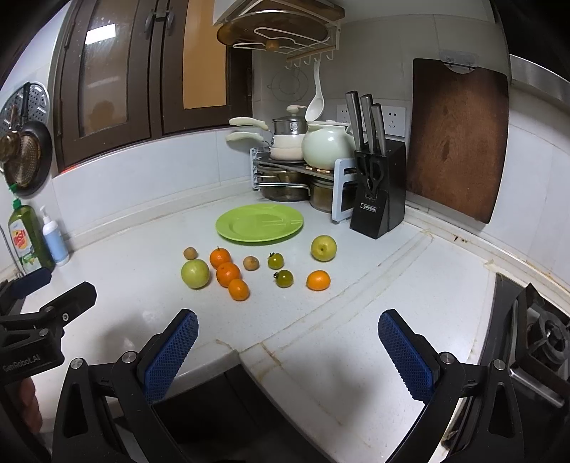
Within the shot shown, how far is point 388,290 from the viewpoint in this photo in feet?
1.131

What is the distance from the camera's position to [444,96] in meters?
0.339

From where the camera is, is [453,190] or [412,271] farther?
[453,190]

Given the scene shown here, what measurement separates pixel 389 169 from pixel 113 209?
0.780 m

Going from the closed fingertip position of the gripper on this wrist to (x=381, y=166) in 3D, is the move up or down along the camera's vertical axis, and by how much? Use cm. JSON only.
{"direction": "up", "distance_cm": 19.1}

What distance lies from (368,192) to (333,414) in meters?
0.444

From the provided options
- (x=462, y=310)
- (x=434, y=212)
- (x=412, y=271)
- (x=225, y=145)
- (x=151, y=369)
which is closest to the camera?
(x=151, y=369)

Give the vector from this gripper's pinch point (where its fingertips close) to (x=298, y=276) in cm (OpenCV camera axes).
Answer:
(1.6, 2.2, 25.5)

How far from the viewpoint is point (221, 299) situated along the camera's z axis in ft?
1.090

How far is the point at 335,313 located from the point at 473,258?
42.1 cm

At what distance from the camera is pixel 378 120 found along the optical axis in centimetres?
33.8

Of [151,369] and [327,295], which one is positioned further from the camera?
[327,295]

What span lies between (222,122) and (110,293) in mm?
683

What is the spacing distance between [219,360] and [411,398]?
0.240 m

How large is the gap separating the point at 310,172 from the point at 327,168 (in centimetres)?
4.7

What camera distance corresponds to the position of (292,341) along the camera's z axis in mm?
267

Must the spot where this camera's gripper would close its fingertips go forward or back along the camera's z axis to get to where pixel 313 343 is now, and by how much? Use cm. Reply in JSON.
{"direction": "forward", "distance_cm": 13.4}

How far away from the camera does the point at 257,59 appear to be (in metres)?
0.620

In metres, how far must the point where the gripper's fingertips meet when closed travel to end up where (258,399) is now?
0.194

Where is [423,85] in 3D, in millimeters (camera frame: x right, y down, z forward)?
(342, -403, 368)

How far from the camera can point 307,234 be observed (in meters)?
0.522

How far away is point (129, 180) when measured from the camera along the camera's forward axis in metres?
0.531

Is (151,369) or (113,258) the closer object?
(151,369)

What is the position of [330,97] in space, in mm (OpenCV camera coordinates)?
(148, -513, 634)

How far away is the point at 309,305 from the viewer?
1.059 ft

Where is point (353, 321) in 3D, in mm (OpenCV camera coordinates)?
(93, 111, 292)

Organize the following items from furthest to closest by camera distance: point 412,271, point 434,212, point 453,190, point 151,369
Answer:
point 434,212 > point 453,190 > point 412,271 > point 151,369
